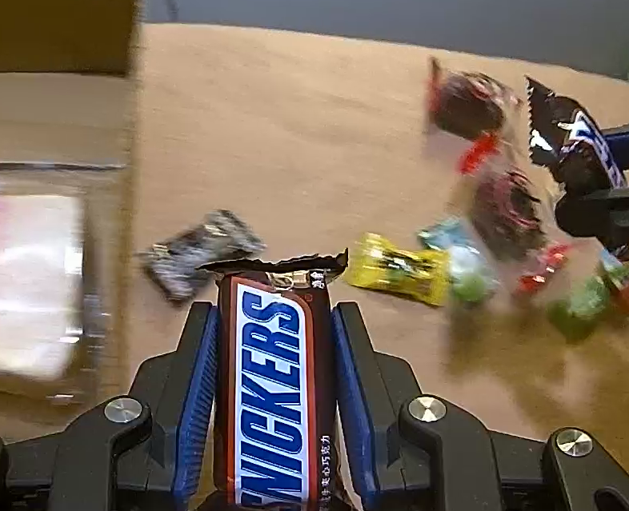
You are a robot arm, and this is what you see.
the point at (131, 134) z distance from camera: 235mm
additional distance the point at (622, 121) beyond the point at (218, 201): 139mm
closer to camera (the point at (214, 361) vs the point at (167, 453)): The point at (167, 453)
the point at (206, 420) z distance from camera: 93mm
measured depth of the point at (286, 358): 107mm
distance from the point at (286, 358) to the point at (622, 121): 418mm
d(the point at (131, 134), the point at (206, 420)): 184mm
